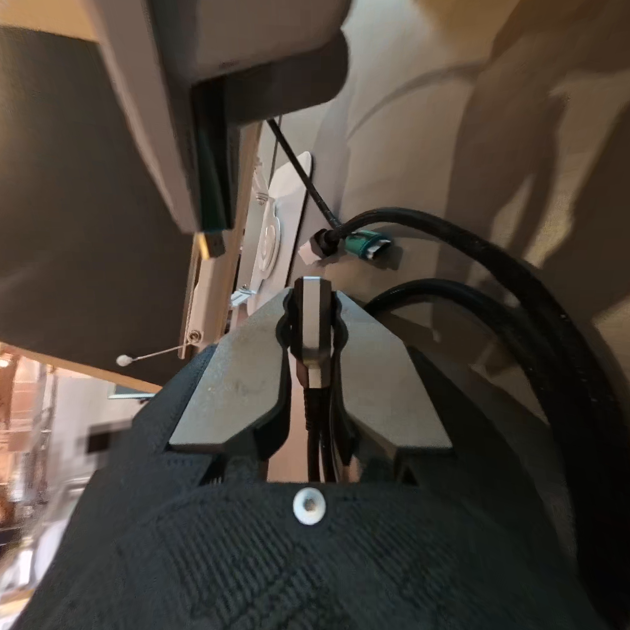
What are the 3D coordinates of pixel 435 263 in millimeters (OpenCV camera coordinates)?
(59, -25, 133)

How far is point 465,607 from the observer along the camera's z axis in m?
0.04

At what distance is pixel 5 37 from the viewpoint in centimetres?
23.5

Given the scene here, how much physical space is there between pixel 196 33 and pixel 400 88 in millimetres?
158

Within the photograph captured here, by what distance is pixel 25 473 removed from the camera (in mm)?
4196

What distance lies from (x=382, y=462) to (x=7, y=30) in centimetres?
43.2

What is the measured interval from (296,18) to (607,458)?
134mm

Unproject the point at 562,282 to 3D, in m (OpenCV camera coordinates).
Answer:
(0.080, -0.010, 0.088)

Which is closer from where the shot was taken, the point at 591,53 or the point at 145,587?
the point at 145,587

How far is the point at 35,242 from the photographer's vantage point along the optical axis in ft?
0.85

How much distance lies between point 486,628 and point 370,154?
0.22m

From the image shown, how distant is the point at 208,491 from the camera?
0.168 feet

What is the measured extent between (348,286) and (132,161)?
218mm

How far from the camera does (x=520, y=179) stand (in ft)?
0.34

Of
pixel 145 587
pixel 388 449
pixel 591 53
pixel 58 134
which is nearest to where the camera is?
pixel 145 587

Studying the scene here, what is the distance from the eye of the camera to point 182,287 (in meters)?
0.24

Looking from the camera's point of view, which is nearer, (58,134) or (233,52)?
(233,52)

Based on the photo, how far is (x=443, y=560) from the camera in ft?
0.14

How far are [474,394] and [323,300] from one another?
0.07m

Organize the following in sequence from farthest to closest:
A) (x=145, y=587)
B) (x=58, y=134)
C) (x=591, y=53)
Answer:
(x=58, y=134), (x=591, y=53), (x=145, y=587)

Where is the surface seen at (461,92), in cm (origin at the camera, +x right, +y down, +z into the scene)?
(7.0, -10.7, 13.1)

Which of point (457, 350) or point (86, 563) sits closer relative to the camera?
point (86, 563)

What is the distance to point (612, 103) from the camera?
82mm
